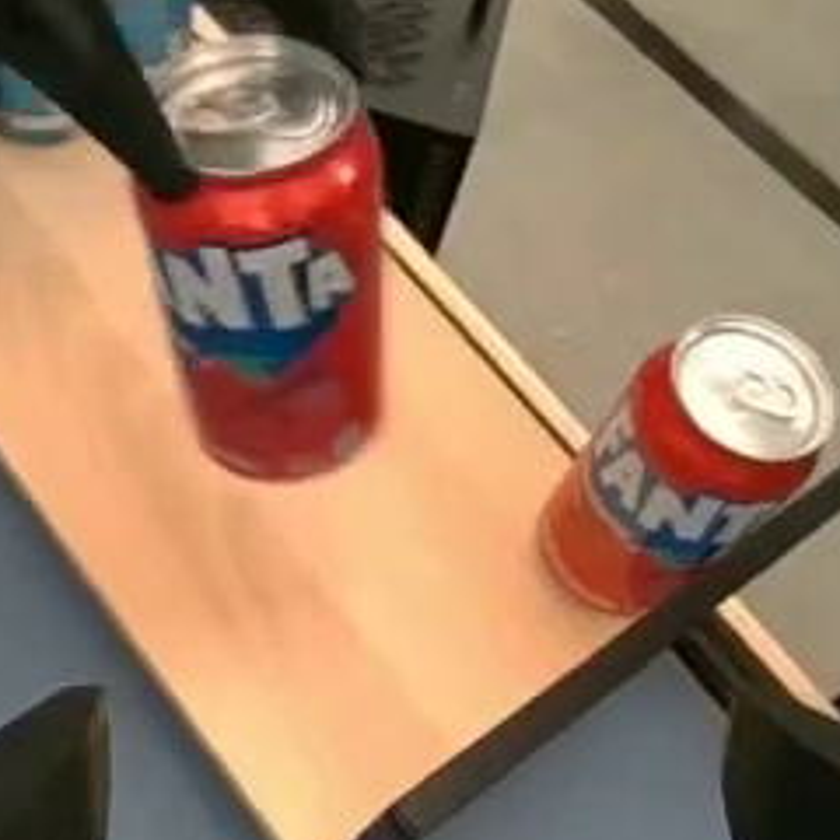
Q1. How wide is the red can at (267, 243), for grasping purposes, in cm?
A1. 6.0 cm

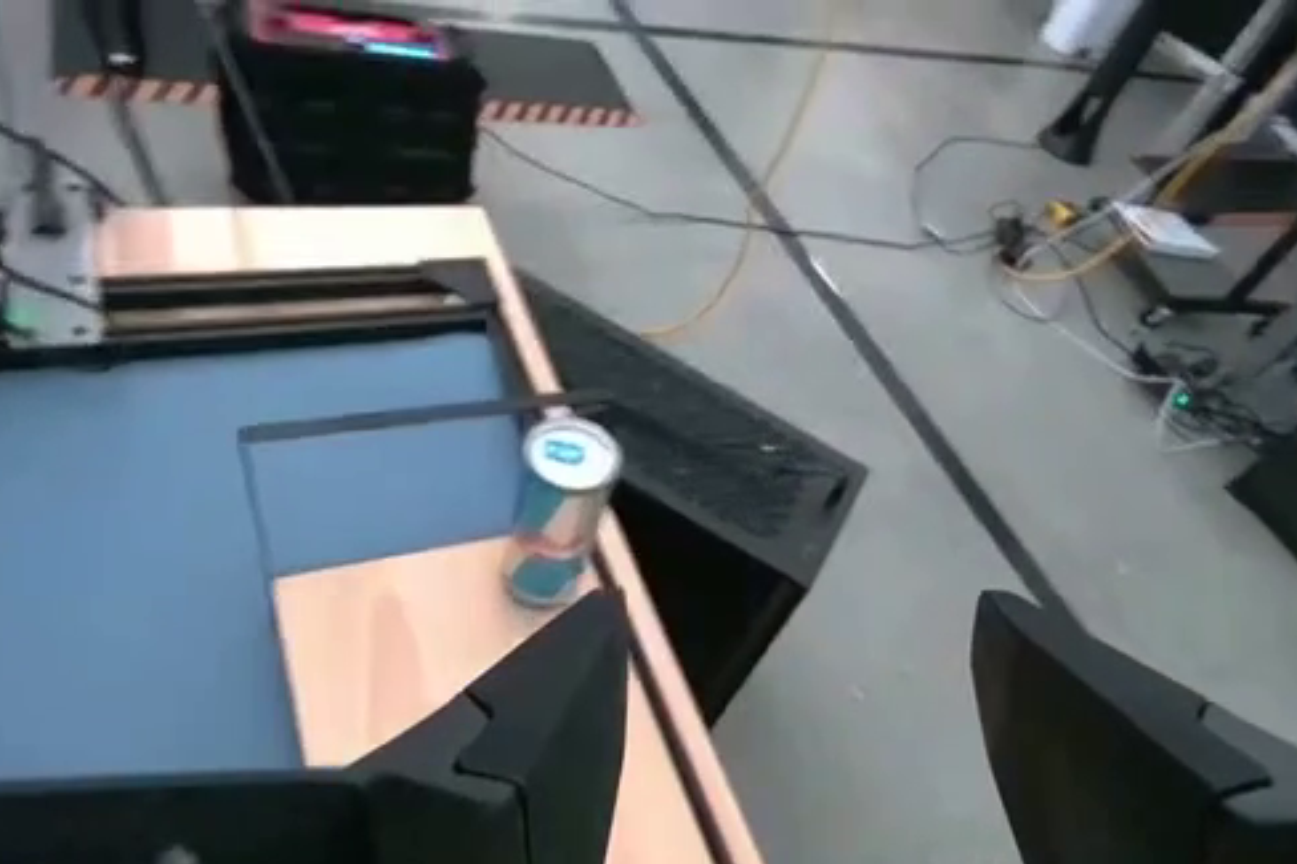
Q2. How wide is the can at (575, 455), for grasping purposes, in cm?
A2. 4.5 cm

